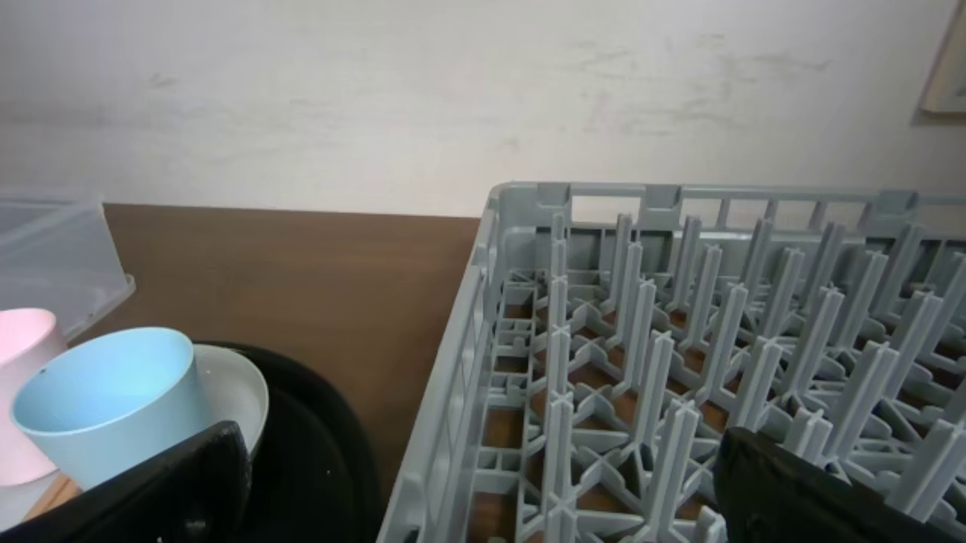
gripper tip distance to the pink cup at column 32, row 340	0.325 m.
sensor-to-blue cup at column 112, row 404 distance	0.266 m.
L/R of the blue cup at column 112, row 404 w.r.t. gripper	Left.
